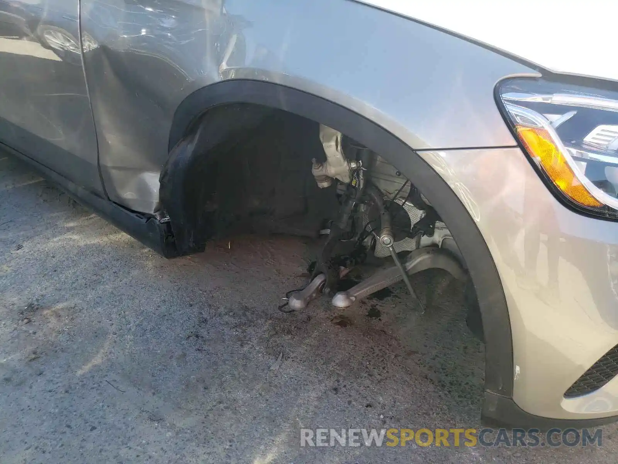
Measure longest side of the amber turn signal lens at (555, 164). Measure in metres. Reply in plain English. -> close to 0.176 metres
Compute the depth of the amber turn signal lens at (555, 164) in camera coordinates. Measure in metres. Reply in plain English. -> I'd say 1.150 metres.
